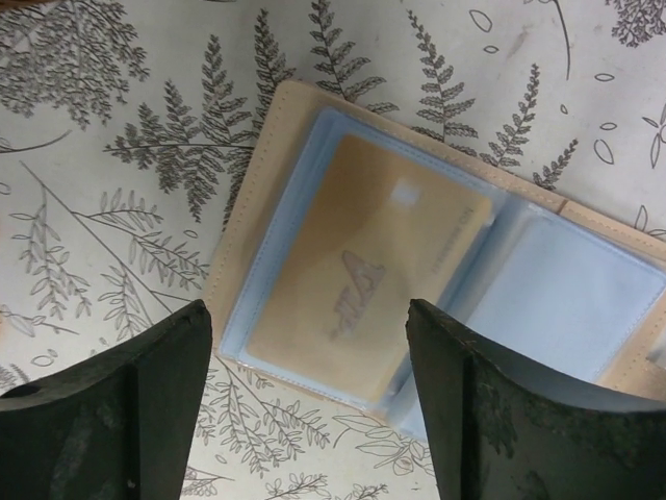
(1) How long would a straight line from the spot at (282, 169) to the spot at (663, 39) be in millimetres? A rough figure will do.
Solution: 126
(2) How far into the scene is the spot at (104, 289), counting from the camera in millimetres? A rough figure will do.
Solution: 167
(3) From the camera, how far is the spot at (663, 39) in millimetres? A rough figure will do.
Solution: 143
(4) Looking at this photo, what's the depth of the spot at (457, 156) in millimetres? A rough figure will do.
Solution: 153
